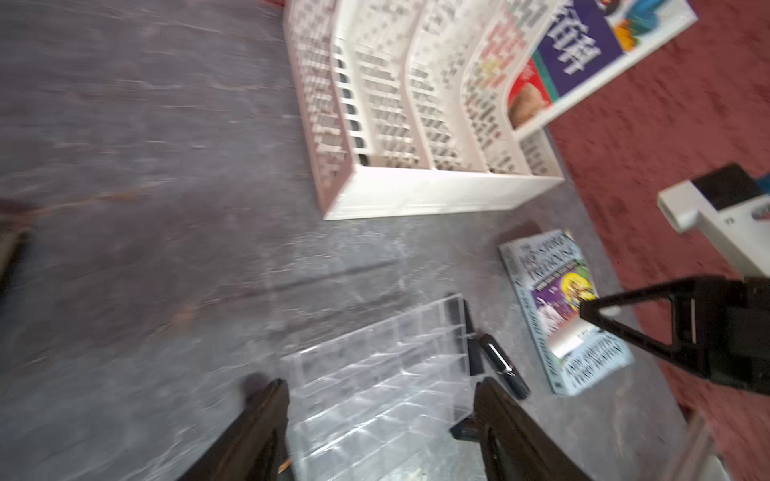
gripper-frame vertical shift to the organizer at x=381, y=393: down: 0.14m
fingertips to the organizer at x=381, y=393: 0.18m
